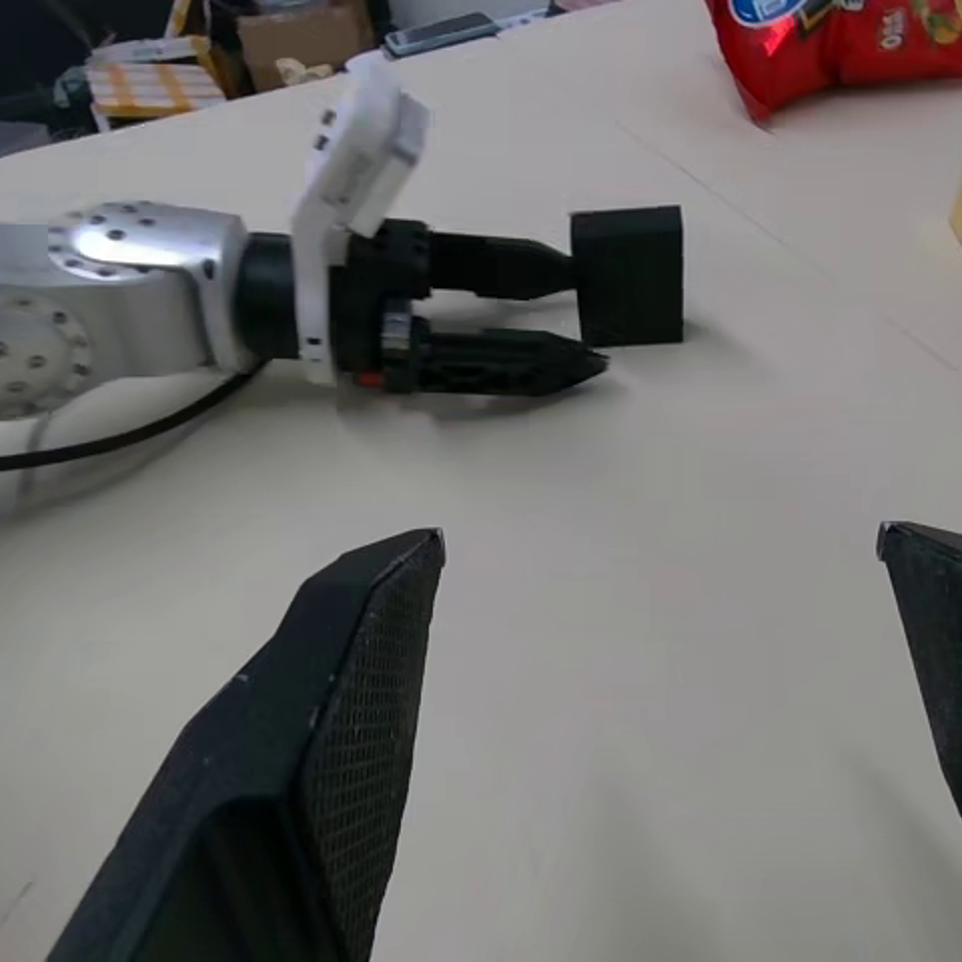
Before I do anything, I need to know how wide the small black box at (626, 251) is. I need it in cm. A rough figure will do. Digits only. 4
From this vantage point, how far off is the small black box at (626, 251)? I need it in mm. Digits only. 308
